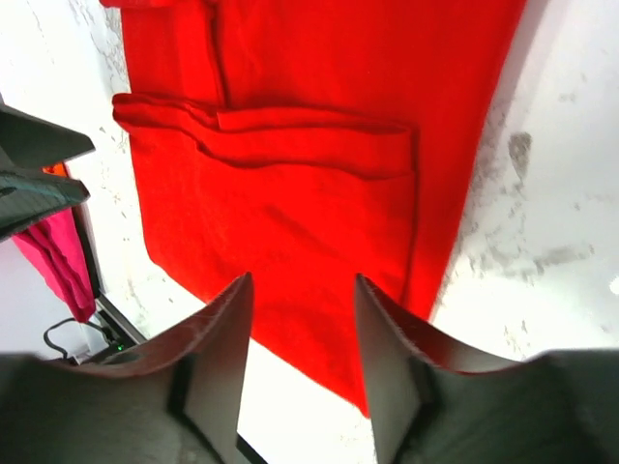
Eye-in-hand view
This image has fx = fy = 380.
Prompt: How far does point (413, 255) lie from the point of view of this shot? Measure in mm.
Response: 165

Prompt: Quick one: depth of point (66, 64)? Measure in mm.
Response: 353

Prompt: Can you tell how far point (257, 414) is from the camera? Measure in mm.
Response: 366

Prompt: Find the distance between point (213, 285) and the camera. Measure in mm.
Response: 266

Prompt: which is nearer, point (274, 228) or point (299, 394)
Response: point (274, 228)

